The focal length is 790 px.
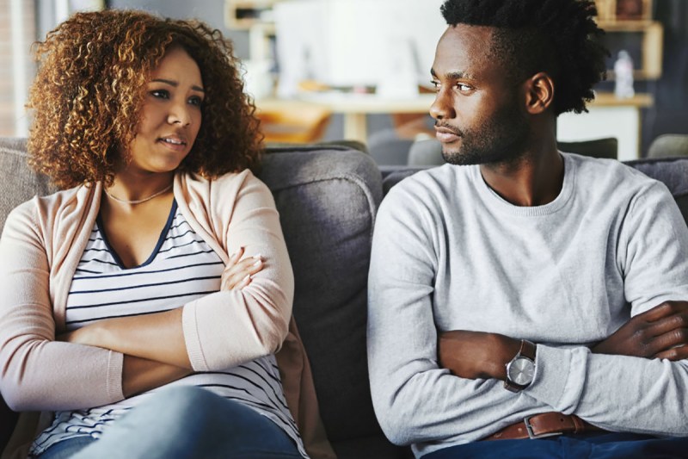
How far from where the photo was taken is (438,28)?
405 centimetres

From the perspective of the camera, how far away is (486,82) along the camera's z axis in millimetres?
1490

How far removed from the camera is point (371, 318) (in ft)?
4.86

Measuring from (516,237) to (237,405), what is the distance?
630 millimetres

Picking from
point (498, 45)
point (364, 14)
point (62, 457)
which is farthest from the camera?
point (364, 14)

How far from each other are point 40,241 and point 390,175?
0.77 meters

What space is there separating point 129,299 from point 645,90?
551cm

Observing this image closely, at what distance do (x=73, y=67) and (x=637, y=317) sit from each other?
1138 mm

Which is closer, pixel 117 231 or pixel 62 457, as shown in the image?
pixel 62 457

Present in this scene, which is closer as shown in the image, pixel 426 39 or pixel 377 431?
pixel 377 431

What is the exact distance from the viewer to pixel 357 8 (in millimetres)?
3955

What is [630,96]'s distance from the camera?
16.7 ft

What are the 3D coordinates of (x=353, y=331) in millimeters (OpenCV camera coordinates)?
(21, 210, 1637)

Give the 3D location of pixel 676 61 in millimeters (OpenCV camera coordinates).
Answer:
(2535, -1279, 6020)

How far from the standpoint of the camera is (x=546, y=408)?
4.46ft

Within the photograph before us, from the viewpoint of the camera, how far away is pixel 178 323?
4.32 feet

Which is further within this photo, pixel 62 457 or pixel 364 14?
pixel 364 14

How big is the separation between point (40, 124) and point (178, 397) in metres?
0.75

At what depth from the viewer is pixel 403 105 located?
450 cm

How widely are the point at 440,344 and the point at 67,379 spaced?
639 millimetres

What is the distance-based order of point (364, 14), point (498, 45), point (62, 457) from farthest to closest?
point (364, 14), point (498, 45), point (62, 457)

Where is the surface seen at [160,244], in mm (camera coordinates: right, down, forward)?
(-337, 27, 1449)

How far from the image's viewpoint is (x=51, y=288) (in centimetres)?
140
